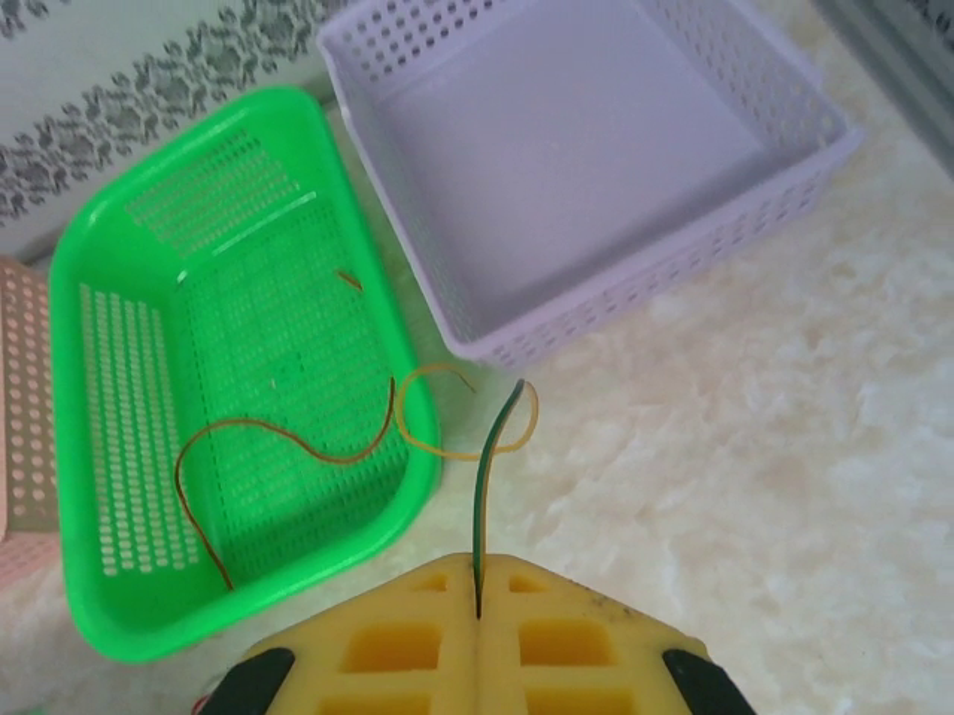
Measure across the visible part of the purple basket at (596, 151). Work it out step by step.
Real span ≈ 25.8 cm
Edge pixels: (384, 207), (775, 30)
Apparent span = √((775 − 384)² + (207 − 30)²) = 429 px
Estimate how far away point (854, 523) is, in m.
0.318
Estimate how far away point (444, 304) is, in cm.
37.3
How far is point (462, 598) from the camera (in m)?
0.076
